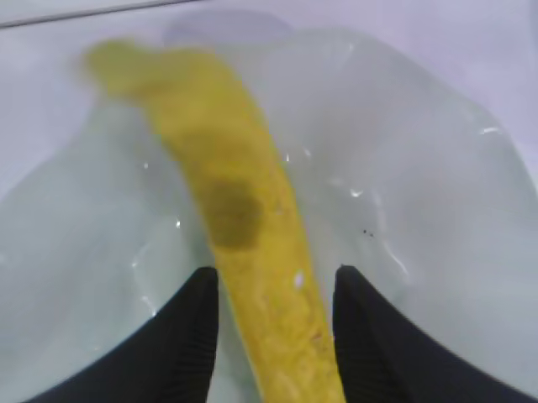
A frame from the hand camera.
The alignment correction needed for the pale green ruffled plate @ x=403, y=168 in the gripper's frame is 2.5 inches to the right and 0.3 inches up.
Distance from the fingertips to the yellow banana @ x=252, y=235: 1.6 inches.
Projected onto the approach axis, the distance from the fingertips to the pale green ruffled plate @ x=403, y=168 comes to 3.8 inches.
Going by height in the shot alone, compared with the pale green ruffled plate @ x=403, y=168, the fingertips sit lower.
